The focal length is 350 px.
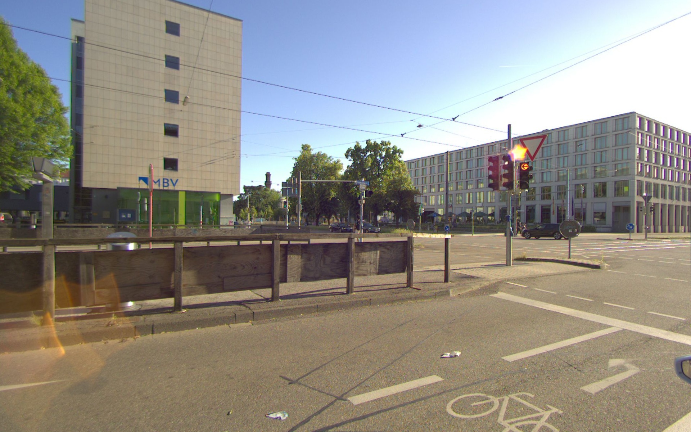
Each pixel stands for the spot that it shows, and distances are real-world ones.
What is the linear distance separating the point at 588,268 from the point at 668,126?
316 ft

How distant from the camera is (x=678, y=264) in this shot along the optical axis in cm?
1234

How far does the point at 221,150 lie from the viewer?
1504 inches

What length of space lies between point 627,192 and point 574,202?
392 inches

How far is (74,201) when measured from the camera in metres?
42.9

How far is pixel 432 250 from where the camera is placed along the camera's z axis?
16.3m

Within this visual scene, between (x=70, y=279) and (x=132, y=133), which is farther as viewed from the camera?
(x=132, y=133)

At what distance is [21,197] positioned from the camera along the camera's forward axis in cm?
5483

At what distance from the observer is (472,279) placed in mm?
8121

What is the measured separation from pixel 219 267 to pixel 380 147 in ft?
208

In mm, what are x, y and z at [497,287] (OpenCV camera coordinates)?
(3279, 1459, 7805)

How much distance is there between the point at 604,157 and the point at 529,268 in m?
80.5

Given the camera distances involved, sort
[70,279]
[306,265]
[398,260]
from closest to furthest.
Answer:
1. [70,279]
2. [306,265]
3. [398,260]

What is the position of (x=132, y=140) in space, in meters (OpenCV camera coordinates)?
(-20.72, -7.16, 34.04)

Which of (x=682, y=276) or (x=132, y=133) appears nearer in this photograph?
(x=682, y=276)

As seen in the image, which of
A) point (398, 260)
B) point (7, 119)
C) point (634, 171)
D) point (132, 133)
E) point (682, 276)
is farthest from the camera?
point (634, 171)

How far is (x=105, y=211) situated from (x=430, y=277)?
116 feet

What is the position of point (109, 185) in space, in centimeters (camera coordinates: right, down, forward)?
(-2252, -295, 3340)

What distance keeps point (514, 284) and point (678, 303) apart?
9.14 feet

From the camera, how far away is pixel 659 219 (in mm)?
77566

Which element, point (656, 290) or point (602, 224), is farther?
point (602, 224)

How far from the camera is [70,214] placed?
4271 centimetres

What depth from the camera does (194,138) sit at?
36.8 m
